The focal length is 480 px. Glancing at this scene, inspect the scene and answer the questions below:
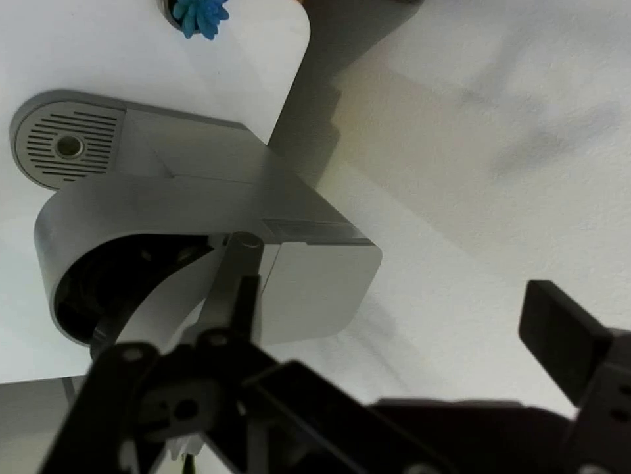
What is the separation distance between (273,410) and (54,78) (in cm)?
50.5

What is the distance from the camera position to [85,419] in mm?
86

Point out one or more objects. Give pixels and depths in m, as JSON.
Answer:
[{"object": "wall", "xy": [510, 198], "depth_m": 0.605}, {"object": "lid", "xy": [168, 303], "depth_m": 0.272}, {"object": "coffeemaker", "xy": [208, 204], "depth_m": 0.370}]

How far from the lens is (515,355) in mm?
584

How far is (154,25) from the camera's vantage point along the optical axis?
50.4 cm

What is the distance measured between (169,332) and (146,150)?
238 millimetres

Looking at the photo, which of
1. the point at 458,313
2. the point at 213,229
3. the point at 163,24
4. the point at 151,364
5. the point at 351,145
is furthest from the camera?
the point at 351,145

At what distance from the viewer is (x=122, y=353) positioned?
0.104 meters

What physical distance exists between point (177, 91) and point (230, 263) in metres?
0.330

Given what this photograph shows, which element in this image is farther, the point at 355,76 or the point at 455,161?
the point at 355,76

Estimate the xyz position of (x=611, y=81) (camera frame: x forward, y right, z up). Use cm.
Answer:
(52.8, 32.0, 16.7)

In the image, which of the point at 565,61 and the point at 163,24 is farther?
the point at 565,61

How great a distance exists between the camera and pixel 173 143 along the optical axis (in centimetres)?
46.3

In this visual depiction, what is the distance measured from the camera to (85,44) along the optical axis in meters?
0.479

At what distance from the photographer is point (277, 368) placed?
0.096 meters

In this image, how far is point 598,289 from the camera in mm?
522

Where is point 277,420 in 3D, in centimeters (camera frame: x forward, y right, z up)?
(8.8, -0.7, -3.4)

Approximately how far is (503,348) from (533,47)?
0.373 m
